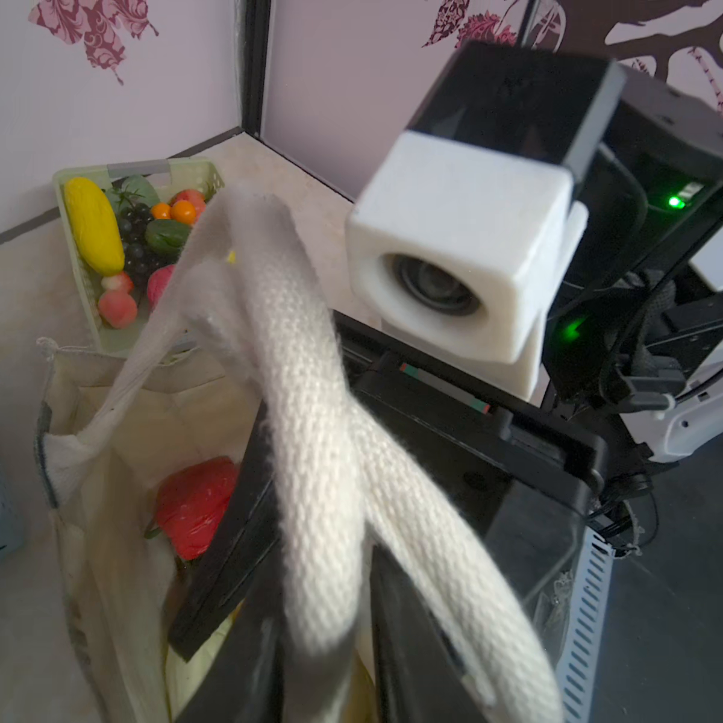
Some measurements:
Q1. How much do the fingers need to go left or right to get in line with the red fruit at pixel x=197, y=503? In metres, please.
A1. Left 0.106 m.

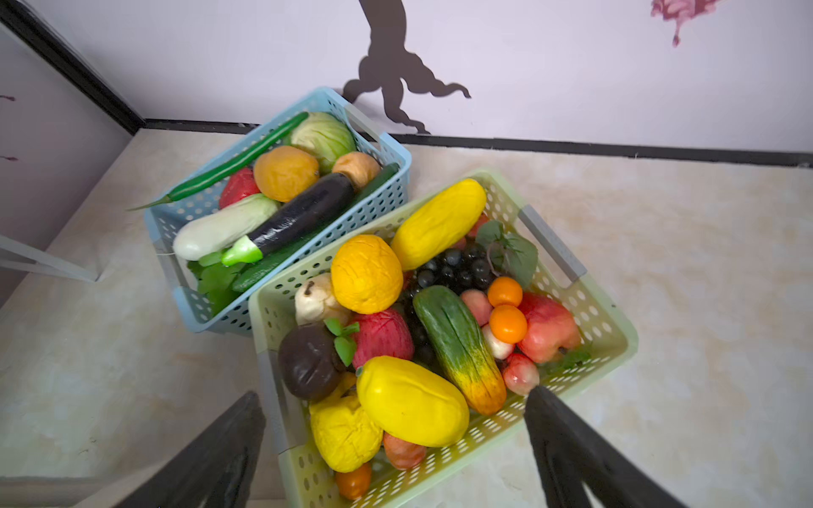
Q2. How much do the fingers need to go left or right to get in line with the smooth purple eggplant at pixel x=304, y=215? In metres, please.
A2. Left 0.094 m.

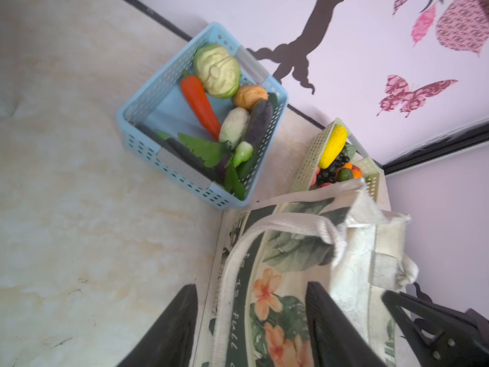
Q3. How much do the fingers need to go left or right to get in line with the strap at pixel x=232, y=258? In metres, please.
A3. Left 0.018 m.

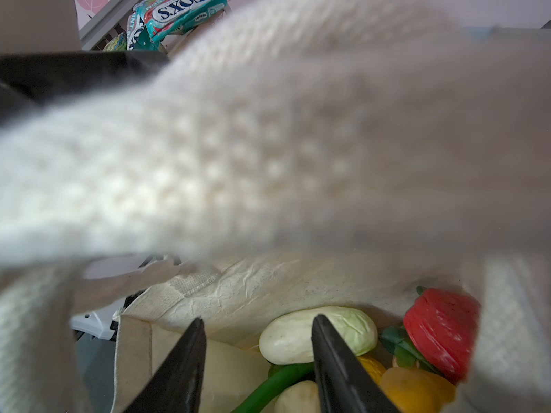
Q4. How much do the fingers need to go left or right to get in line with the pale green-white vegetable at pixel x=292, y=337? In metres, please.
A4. Right 0.040 m.

